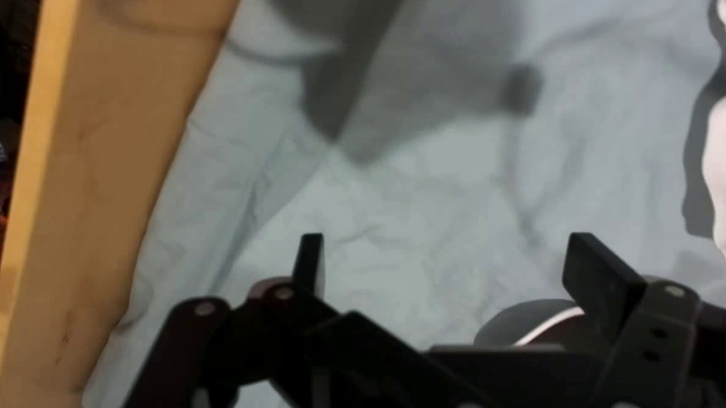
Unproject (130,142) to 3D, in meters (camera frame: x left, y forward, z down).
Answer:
(0.167, 0.323, -0.044)

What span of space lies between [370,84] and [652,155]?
20.4 centimetres

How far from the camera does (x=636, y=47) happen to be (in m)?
0.280

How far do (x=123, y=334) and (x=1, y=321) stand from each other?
7.67 inches

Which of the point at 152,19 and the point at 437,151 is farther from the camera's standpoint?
the point at 437,151

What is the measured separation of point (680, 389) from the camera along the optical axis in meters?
0.075

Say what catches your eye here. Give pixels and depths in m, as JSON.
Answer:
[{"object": "wooden rail", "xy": [118, 140], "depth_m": 0.306}]

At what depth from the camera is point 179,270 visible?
0.467m

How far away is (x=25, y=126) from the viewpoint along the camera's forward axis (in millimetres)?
247

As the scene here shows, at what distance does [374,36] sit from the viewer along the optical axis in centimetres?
32.8

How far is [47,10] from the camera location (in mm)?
209

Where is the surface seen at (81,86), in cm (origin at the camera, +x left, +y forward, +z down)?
(15.2, 24.2, -6.3)

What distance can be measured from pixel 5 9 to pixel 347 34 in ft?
5.999

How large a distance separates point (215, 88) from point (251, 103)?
2.8 cm

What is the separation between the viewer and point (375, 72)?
0.340m

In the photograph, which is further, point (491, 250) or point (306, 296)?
point (491, 250)

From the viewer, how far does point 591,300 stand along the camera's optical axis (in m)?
0.144

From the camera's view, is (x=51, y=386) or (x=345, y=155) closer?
(x=345, y=155)
